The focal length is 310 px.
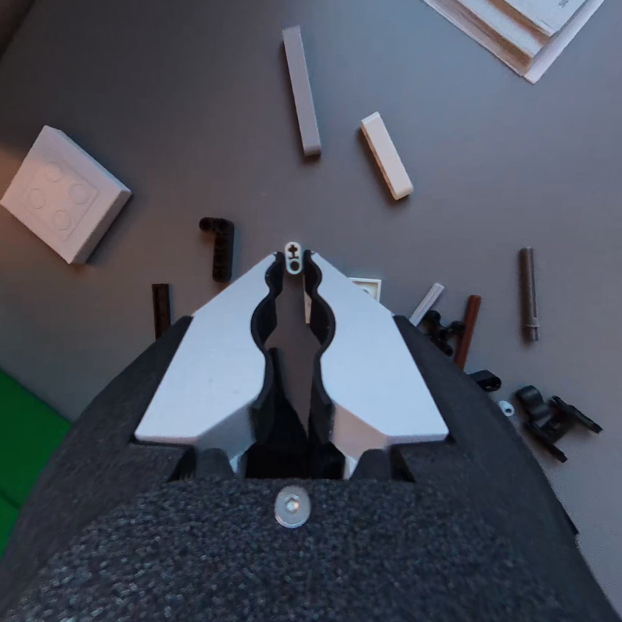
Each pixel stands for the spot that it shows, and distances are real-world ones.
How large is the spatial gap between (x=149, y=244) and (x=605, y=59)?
0.729ft

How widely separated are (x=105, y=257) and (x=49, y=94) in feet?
0.284

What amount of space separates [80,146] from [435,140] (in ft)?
0.580

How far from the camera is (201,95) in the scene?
141 mm

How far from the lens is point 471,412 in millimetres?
72

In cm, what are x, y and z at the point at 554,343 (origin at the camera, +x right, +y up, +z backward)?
(11.4, -1.4, -15.4)

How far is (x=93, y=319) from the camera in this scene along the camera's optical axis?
168 millimetres

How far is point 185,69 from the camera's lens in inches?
5.49

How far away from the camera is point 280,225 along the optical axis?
15.2 cm

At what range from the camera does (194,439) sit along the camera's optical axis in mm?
64

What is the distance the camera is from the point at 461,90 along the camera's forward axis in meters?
0.135

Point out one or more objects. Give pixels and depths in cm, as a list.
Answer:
- small white two-hole liftarm (294, 258): 14.9 cm

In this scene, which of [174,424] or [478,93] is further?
[478,93]

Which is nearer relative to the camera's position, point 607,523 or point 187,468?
point 187,468

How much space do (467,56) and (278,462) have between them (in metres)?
0.215

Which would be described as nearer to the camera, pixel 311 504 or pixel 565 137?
pixel 311 504

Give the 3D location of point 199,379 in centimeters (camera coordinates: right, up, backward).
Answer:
(-2.8, -1.6, -7.6)

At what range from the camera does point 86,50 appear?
0.140 metres
